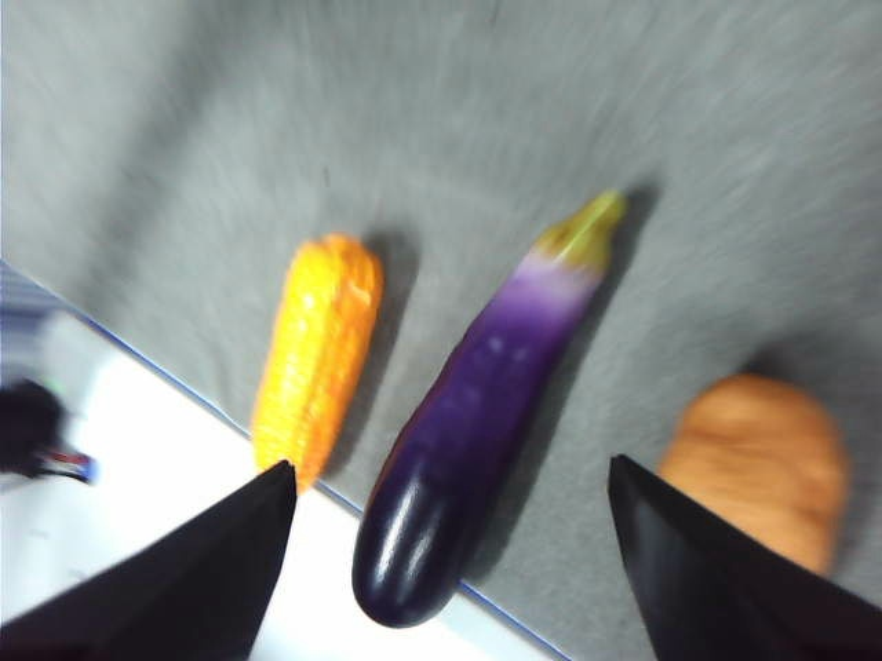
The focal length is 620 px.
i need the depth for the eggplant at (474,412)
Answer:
249 millimetres
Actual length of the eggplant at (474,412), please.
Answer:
178 millimetres
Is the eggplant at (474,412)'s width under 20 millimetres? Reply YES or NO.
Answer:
NO
